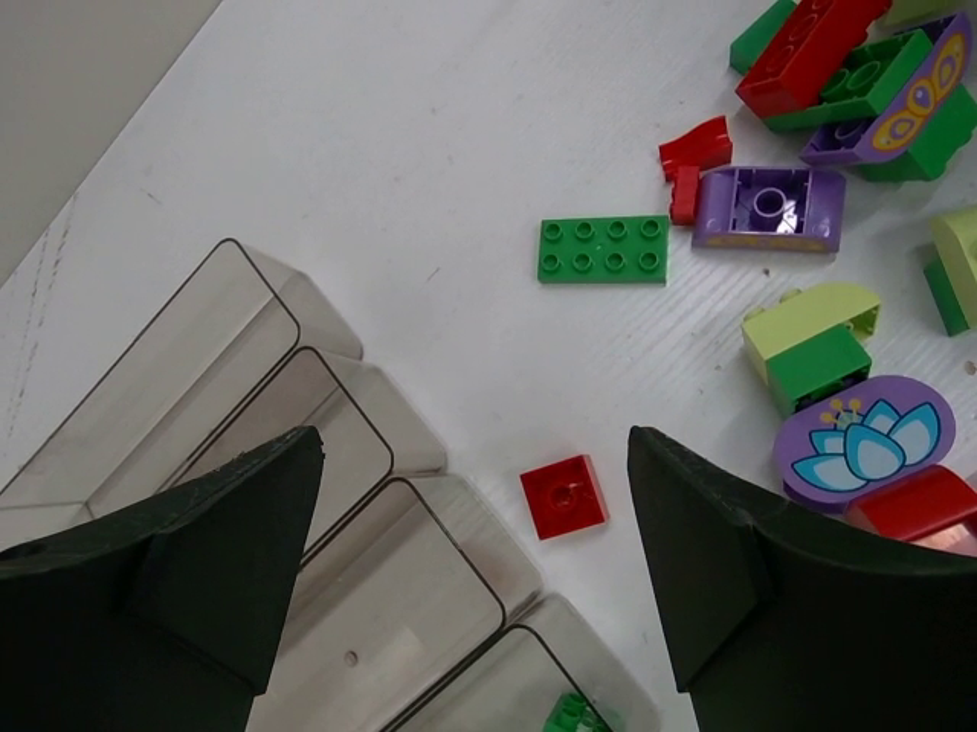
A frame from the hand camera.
> From the camera, how far is the purple arch brick at column 767, row 208?
a: 264 mm
b: 174 mm
a
> Looking at the picture, what's the actual width of the small red square brick at column 564, row 497?
a: 73 mm
b: 34 mm
c: 16 mm
b
> For this image, determine the depth of the small red square brick at column 564, row 497.
a: 274 mm
b: 387 mm
a
> I need the length of the flat green plate at column 603, row 249.
a: 41 mm
b: 63 mm
b
> I need the width of the flat green plate at column 603, row 249.
a: 33 mm
b: 15 mm
a
